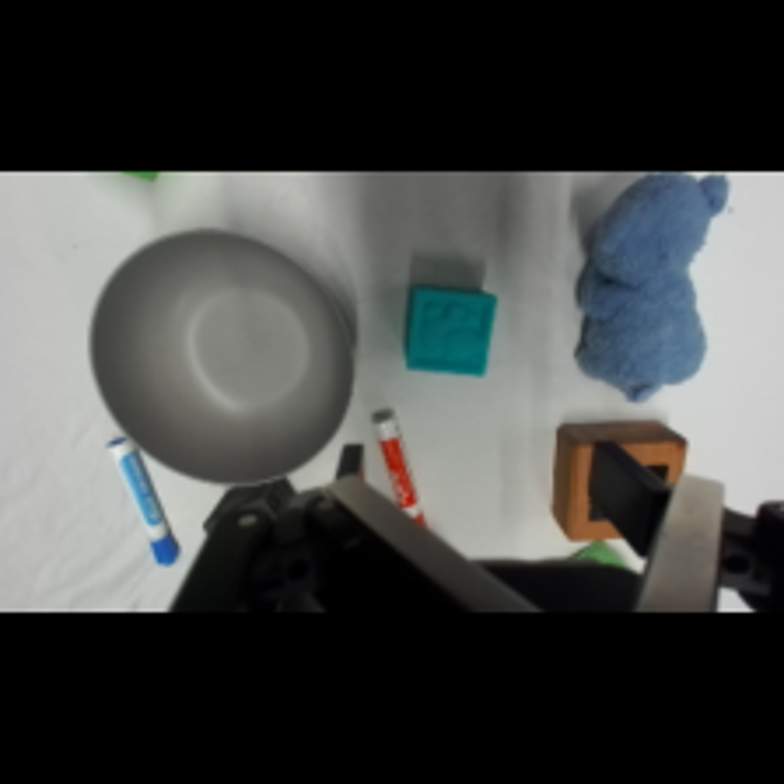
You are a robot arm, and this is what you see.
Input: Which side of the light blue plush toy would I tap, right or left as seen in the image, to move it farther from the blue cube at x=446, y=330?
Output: left
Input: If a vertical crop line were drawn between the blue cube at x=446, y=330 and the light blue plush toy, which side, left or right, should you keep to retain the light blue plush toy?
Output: right
